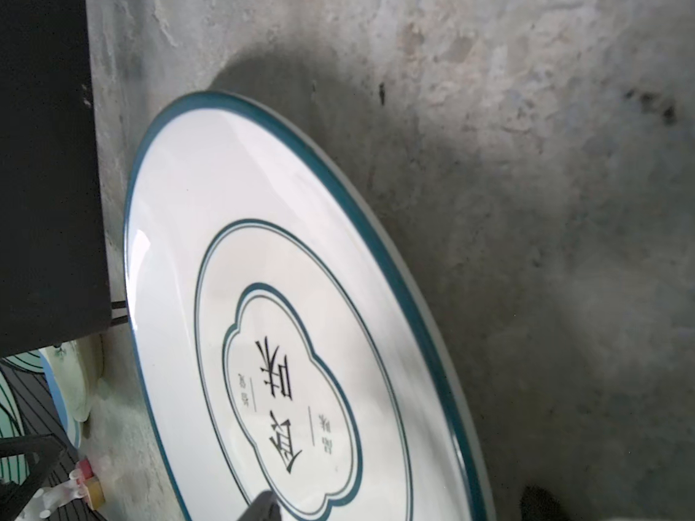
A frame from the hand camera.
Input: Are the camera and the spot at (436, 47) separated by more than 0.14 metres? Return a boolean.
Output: False
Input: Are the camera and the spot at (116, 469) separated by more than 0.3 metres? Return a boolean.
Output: True
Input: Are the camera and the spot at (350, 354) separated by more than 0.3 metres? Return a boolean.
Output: False
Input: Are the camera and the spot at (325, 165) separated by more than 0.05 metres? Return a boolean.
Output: True
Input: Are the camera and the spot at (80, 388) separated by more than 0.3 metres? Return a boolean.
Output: True
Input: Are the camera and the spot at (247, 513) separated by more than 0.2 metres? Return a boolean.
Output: False
